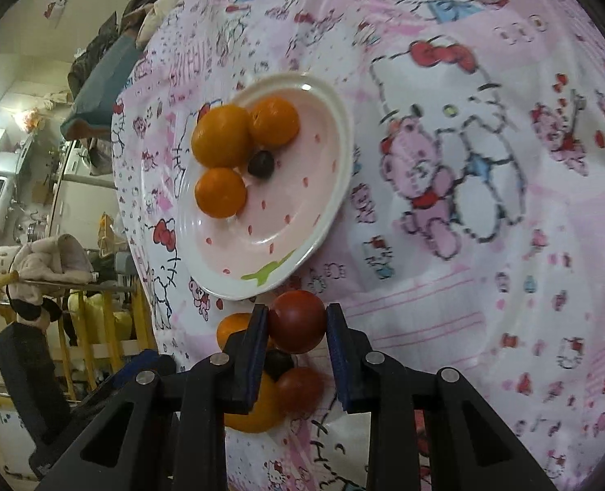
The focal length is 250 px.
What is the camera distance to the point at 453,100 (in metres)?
0.104

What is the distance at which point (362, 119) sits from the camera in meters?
0.150

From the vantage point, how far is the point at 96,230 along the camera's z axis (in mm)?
1773

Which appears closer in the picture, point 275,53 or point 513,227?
point 513,227

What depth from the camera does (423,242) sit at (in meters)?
0.122

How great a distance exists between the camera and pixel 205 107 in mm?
272

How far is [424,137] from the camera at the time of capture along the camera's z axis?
0.380 feet

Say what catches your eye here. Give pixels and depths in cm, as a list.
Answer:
- plate (332,205): 14.0 cm
- red fruit (297,321): 11.5 cm

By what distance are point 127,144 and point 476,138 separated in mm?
508

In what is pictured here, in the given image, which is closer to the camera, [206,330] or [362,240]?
[362,240]

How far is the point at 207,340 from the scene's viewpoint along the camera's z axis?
0.721 feet

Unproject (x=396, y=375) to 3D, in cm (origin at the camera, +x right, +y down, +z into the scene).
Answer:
(2.9, 4.0, 6.6)

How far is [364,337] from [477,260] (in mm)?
69

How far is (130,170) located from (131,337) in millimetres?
1539

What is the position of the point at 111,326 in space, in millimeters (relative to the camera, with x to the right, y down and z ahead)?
(-1191, 506, 1178)

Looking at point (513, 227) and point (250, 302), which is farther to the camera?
point (250, 302)

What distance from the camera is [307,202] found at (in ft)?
0.585

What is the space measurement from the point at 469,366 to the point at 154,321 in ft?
1.127
